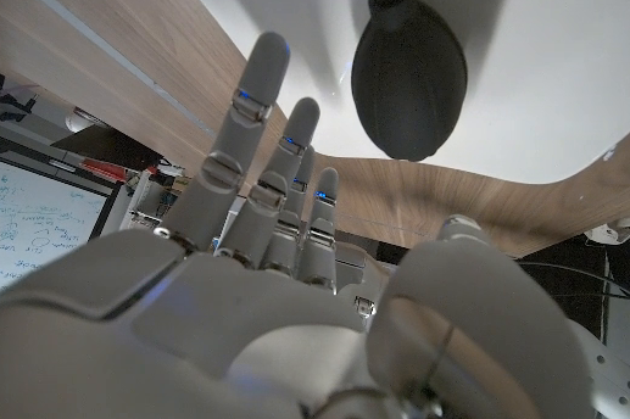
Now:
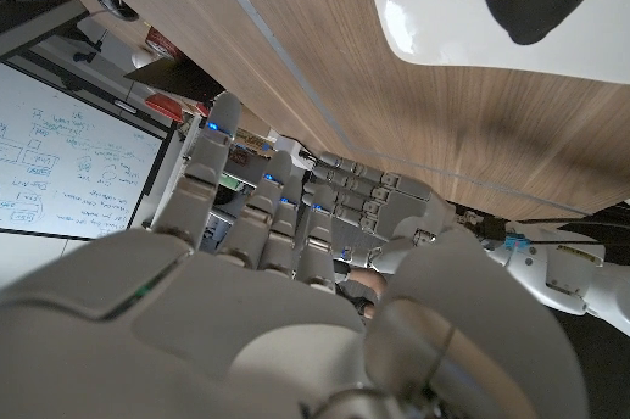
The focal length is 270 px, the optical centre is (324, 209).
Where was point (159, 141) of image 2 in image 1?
[102, 199]
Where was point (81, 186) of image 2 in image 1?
[3, 258]
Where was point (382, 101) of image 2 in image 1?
[317, 174]
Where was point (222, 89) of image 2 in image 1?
[161, 156]
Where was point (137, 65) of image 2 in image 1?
[72, 128]
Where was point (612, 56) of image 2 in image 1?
[492, 162]
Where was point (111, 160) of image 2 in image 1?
[43, 224]
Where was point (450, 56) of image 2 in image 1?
[362, 152]
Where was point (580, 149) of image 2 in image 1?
[495, 213]
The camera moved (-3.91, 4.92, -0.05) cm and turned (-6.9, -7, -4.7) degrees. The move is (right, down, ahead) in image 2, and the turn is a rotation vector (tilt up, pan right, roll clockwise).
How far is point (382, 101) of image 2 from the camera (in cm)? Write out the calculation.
Same point in image 1: (317, 174)
Lens distortion: small, but non-square pixels can throw off triangulation
Depth ~ 38.7 cm
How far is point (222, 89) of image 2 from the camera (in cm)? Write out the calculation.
Same point in image 1: (161, 156)
Lens distortion: small, but non-square pixels can throw off triangulation
Depth ~ 66.0 cm
